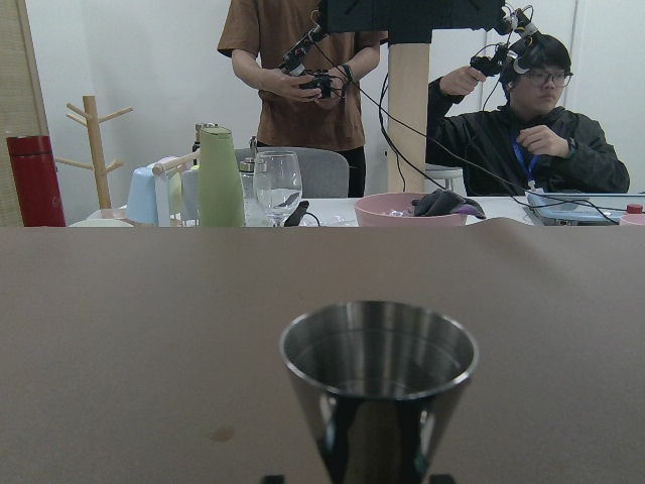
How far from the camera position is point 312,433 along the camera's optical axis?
0.12 metres

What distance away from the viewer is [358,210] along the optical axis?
0.78 meters

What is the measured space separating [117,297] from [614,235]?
58.0cm

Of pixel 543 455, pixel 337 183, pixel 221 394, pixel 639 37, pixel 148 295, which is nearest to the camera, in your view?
pixel 543 455

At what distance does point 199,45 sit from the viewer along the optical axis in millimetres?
2387

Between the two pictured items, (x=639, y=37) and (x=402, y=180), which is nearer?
(x=402, y=180)

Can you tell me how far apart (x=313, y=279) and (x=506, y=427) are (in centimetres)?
24.4

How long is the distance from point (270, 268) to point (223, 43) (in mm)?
1258

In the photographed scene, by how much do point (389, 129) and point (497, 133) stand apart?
0.51 meters

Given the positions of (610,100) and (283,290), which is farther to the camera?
(610,100)

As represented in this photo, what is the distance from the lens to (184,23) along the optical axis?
2.36 m

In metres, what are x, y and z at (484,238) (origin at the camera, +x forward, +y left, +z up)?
(0.581, -0.200, 0.008)

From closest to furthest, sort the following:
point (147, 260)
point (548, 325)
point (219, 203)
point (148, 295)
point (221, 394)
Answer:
point (221, 394) < point (548, 325) < point (148, 295) < point (147, 260) < point (219, 203)

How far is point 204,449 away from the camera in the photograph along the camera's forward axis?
0.24m

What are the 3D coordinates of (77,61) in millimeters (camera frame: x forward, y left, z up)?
(2419, 1273, 951)

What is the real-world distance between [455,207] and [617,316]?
0.38 metres

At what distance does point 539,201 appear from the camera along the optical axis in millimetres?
1116

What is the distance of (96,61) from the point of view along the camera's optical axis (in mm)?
2419

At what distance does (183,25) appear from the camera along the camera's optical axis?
7.744ft

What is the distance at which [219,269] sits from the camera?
49.8 cm

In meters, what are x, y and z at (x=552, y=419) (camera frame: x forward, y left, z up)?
(0.261, -0.128, -0.098)

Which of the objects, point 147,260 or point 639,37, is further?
point 639,37

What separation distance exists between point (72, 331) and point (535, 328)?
36.4 cm
